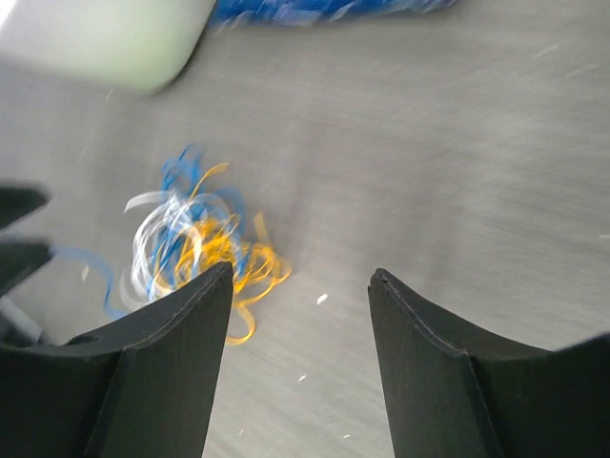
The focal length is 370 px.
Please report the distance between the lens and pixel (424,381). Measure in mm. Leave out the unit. 80
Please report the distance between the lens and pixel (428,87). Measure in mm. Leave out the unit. 236
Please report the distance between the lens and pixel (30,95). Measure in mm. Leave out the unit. 448
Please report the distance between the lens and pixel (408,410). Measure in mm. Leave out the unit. 92
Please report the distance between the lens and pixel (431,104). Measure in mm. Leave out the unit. 235
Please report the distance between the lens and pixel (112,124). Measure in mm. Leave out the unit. 377
